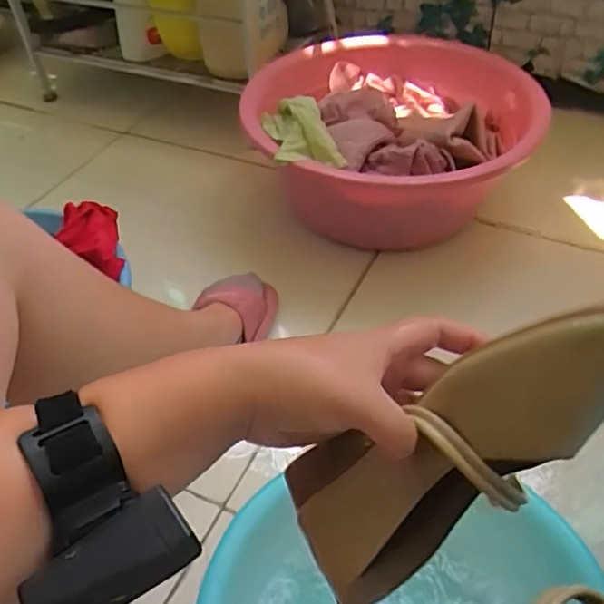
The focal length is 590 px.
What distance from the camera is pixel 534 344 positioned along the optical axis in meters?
0.265

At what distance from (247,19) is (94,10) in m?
0.338

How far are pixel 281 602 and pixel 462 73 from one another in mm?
829

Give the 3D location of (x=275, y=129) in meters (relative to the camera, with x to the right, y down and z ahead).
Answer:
(-0.036, -0.232, 0.798)

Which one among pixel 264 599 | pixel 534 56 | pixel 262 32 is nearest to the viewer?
pixel 264 599

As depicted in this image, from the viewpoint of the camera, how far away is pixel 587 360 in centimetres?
25.4

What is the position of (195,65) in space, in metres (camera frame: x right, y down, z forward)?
(-0.202, -0.448, 1.127)

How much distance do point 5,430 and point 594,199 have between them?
93.3 centimetres

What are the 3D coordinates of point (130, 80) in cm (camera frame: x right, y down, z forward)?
(-33.3, -43.0, 115.4)

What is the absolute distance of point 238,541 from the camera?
0.515 meters

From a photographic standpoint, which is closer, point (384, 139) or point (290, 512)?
point (290, 512)

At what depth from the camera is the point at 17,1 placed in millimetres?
1156

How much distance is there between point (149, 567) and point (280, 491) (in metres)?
0.314

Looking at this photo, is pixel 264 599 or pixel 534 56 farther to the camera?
pixel 534 56

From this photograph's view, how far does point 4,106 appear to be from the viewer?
1.243 metres

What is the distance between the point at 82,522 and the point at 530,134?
2.377 ft

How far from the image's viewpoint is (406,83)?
1.005 metres

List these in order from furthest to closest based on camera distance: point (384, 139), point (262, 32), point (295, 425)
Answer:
point (262, 32) > point (384, 139) > point (295, 425)

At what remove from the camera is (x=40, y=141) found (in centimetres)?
122.2

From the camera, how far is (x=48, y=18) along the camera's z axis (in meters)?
1.167

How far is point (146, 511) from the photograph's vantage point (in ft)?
0.869

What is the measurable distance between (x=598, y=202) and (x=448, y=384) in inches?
30.20

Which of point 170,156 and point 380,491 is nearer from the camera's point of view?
point 380,491
